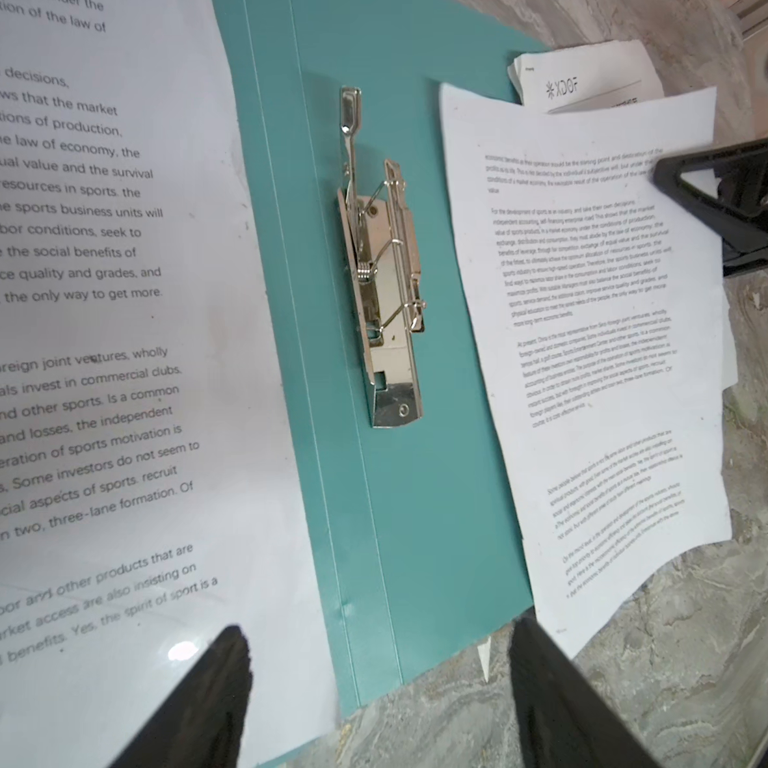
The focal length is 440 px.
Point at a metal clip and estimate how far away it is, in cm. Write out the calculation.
Pixel: (380, 241)
Opposite edges: (347, 259), (417, 249)
Span in the image = √((417 - 347)² + (259 - 249)²) = 71 px
Actual span ≈ 3.0 cm
Distance from the camera = focal length × actual span / span in the image = 440 × 3.0 / 71 = 18.6 cm
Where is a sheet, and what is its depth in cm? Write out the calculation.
Pixel: (588, 263)
Opposite edges: (578, 113), (599, 628)
Span in the image = √((599 - 578)² + (628 - 113)²) = 515 px
Actual span ≈ 31.9 cm
Distance from the camera = focal length × actual span / span in the image = 440 × 31.9 / 515 = 27.3 cm
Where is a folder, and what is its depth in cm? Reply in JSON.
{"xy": [419, 564], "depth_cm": 20.3}
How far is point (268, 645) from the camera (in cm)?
16.1
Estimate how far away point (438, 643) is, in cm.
20.6
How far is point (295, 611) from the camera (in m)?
0.167
